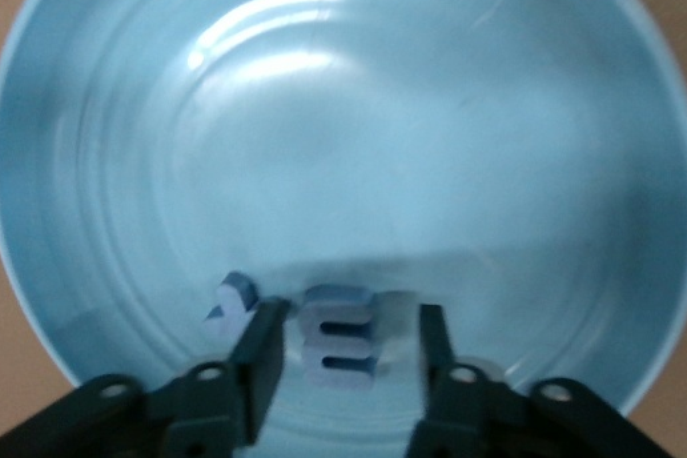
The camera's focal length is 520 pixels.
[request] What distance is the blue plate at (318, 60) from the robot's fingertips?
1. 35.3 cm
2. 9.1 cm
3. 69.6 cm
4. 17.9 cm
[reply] 2
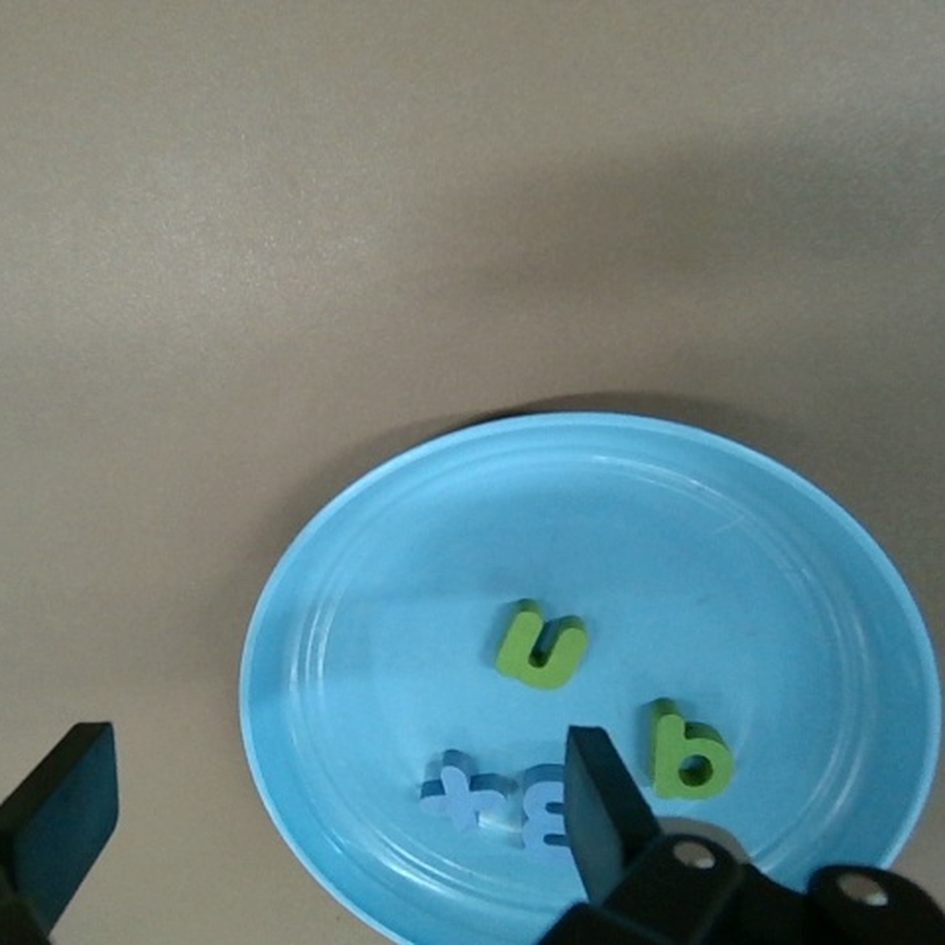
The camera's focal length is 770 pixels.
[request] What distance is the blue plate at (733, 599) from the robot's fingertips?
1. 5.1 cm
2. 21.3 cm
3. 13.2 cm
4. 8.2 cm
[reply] 3
